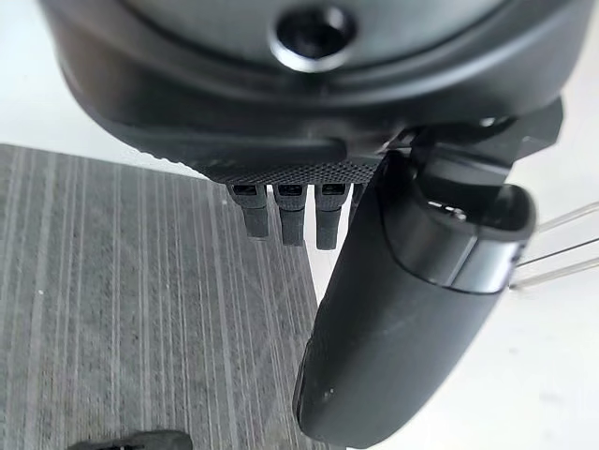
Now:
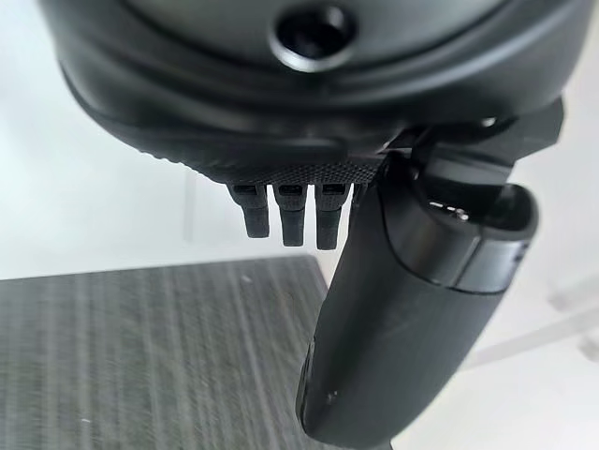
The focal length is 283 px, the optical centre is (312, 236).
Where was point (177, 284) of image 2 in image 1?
[151, 188]
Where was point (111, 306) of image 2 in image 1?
[80, 192]
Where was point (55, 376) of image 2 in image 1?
[13, 245]
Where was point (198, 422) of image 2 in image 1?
[156, 316]
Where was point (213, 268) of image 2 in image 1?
[191, 183]
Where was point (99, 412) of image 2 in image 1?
[56, 287]
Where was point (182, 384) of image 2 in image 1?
[144, 281]
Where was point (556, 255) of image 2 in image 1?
hidden
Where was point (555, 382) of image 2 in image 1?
hidden
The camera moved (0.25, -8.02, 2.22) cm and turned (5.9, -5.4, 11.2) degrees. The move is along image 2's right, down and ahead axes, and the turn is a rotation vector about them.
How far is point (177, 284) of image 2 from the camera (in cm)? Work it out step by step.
Match in image 1: (151, 188)
Lens distortion: small
Without the rotation = (151, 188) rotated by (-5.9, 5.4, -11.2) degrees = (182, 247)
Parallax in y = 247 - 284 = -37 px
Pixels from centre = 247 - 236 = 11 px
Depth = (focal length · move down - pixels from centre · move ahead) / parallax = (283 · (-8.02) - 11 · 2.22) / (-37) = (-2269.66 - 24.42) / (-37) = -2294.08 / (-37) = 62.0 cm
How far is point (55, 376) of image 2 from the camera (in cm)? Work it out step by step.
Match in image 1: (13, 245)
Lens distortion: small
Without the rotation = (13, 245) rotated by (-5.9, 5.4, -11.2) degrees = (69, 324)
Parallax in y = 324 - 376 = -52 px
Pixels from centre = 324 - 236 = 88 px
Depth = (focal length · move down - pixels from centre · move ahead) / parallax = (283 · (-8.02) - 88 · 2.22) / (-52) = (-2269.66 - 195.36) / (-52) = -2465.02 / (-52) = 47.4 cm
